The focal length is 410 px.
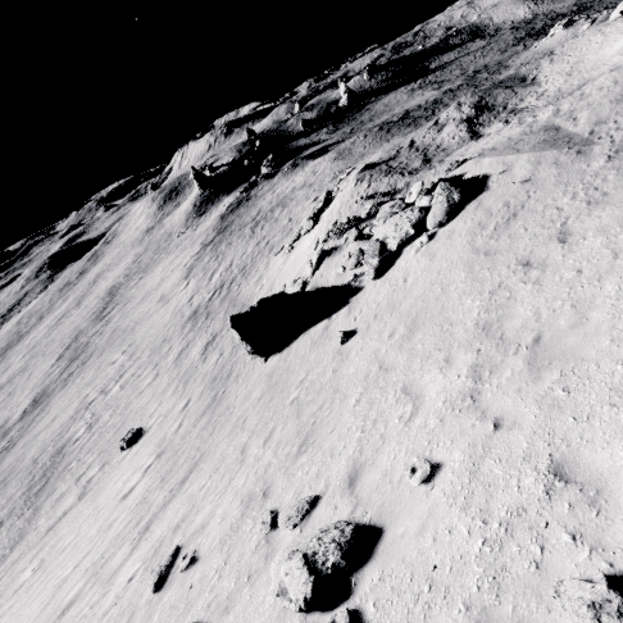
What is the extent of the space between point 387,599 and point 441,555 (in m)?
0.94

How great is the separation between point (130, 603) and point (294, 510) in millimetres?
5535

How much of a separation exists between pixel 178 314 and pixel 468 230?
2867 centimetres

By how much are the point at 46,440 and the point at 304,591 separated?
34.1 metres

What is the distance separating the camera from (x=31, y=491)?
2782 centimetres

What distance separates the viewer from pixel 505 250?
33.9 feet

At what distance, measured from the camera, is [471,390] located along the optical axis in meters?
7.40

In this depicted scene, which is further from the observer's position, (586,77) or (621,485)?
(586,77)

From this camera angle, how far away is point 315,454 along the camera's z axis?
976 cm

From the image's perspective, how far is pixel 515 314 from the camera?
8.25 metres

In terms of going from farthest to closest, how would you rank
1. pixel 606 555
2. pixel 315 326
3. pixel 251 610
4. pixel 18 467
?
pixel 18 467 → pixel 315 326 → pixel 251 610 → pixel 606 555

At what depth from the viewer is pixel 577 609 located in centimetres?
367

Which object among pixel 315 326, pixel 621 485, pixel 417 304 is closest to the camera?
pixel 621 485

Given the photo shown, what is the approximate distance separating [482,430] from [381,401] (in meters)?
3.20

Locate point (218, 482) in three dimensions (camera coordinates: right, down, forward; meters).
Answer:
(-2.64, 4.96, 12.20)

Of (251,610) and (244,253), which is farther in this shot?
(244,253)

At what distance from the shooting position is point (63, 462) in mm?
28191

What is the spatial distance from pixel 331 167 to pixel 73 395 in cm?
3248

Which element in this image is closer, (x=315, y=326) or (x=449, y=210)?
(x=449, y=210)

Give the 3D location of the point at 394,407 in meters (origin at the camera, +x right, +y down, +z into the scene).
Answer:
(1.85, 2.11, 8.91)

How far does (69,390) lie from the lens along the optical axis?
3899 centimetres

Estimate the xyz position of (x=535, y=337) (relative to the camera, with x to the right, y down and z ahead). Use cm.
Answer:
(421, 49, 733)

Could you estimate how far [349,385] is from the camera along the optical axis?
1110cm
